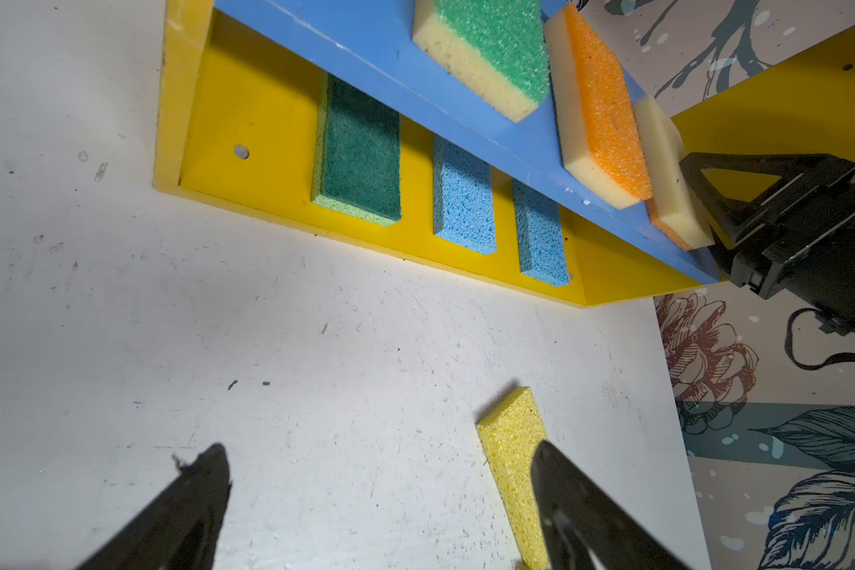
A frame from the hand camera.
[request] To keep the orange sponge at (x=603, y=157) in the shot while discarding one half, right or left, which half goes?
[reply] left
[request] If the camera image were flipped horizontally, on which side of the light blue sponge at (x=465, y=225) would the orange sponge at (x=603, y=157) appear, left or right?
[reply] left
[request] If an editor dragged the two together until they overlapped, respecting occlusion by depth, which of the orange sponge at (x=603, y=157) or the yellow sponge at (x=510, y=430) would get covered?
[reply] the yellow sponge
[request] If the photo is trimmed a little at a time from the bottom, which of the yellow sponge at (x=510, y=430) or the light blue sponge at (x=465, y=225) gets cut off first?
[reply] the yellow sponge
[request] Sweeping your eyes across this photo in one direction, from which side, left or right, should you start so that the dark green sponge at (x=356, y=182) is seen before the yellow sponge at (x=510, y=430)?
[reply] left
